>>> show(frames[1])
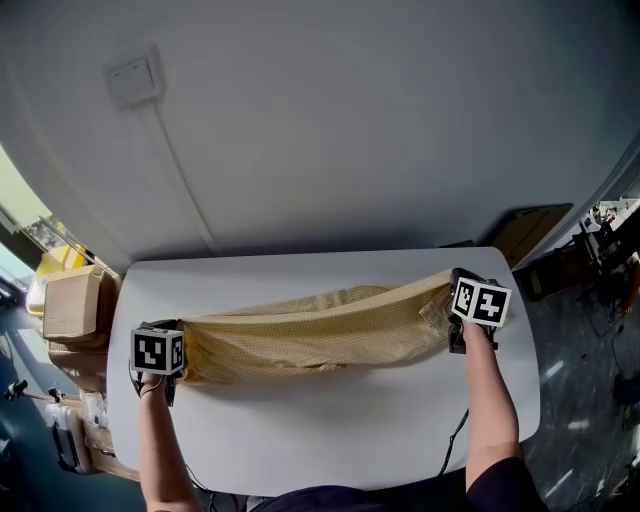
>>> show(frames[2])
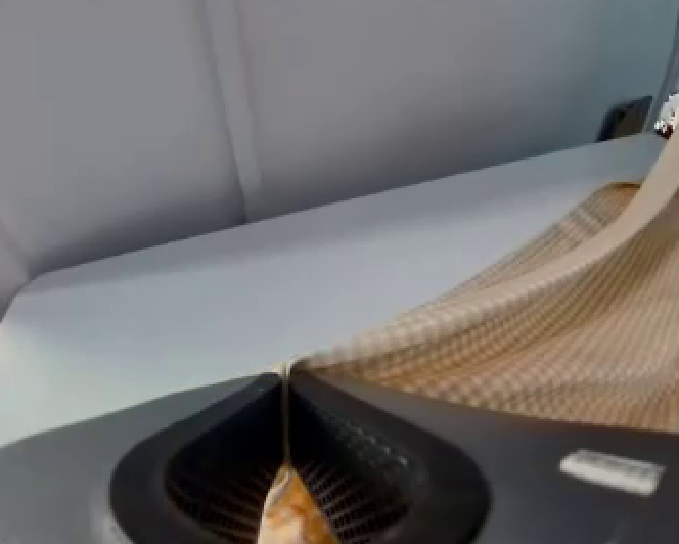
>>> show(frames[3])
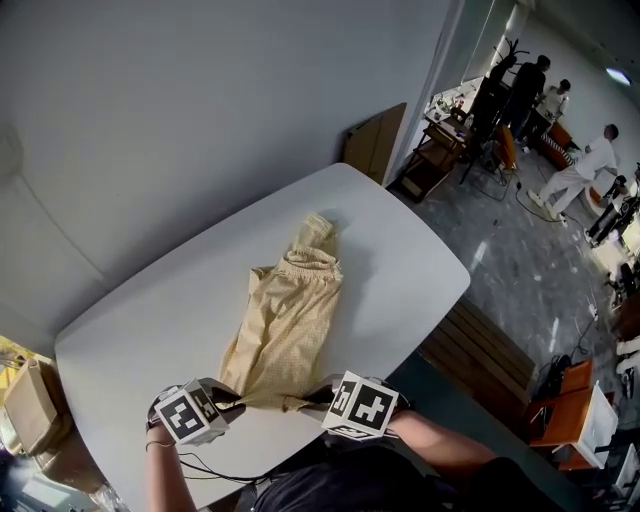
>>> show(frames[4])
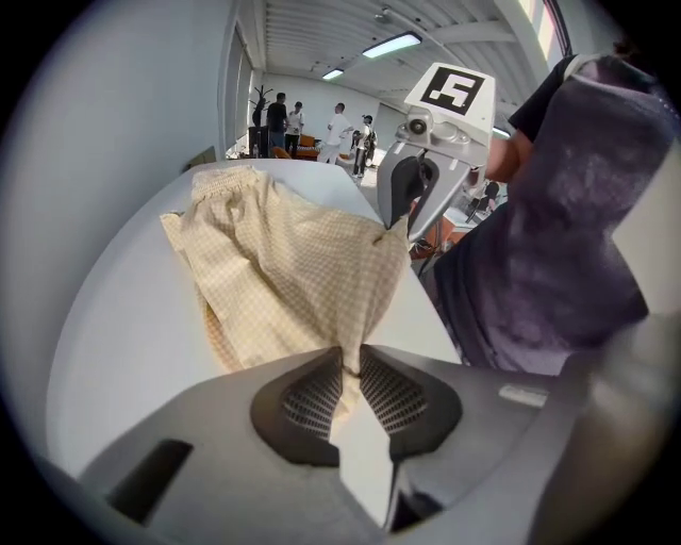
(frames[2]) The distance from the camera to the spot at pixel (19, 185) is 183 millimeters.
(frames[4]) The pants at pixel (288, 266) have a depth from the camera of 164 millimeters.
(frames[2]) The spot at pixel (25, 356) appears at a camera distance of 189 millimeters.
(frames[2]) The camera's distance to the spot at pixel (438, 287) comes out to 264 millimeters.
